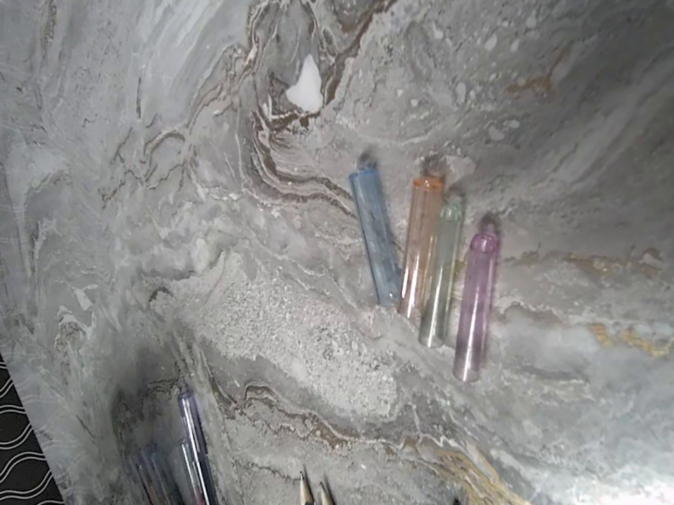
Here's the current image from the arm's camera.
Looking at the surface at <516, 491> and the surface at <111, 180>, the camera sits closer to the surface at <516, 491>.
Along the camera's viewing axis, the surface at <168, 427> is 379mm out.
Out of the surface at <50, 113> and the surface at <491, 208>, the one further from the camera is the surface at <50, 113>.
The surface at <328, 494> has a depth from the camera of 241mm.
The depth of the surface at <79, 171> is 391mm.
